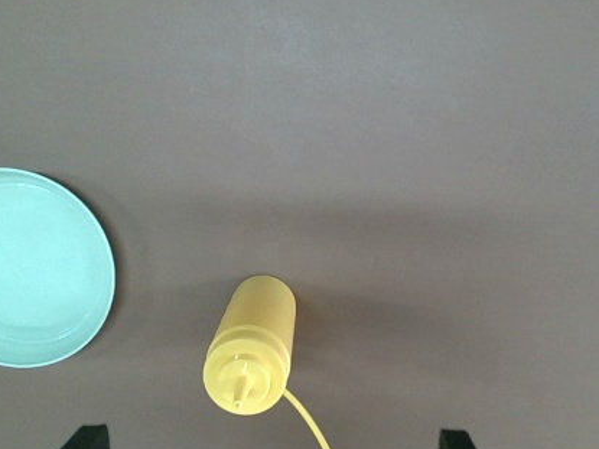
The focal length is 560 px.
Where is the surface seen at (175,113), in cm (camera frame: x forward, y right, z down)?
(53.4, -11.7, -10.5)

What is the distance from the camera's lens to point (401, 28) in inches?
20.22

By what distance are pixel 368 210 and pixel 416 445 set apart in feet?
0.86

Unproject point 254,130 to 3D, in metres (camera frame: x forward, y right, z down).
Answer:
(0.535, -0.042, -0.089)

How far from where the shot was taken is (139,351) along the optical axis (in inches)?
22.84

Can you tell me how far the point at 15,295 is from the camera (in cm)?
56.6

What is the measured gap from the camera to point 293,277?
0.56 m

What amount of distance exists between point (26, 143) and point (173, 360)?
25.8cm

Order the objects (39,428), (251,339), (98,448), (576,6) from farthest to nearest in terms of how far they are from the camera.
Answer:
(39,428)
(576,6)
(251,339)
(98,448)

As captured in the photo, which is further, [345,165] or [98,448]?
[345,165]

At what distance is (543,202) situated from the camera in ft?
1.77

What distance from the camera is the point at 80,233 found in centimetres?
55.1

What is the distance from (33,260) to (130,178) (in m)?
0.13

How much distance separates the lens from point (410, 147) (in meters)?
0.53

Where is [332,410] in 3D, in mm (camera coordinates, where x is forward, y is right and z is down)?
(587, 35, 198)

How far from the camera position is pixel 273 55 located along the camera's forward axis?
522mm

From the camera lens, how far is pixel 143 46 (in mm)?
524

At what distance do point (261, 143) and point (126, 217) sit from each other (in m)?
0.15

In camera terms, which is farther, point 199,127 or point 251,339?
point 199,127

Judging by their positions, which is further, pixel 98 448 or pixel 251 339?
pixel 251 339

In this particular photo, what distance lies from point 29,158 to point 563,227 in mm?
526

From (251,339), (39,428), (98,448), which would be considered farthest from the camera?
(39,428)

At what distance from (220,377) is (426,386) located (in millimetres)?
267
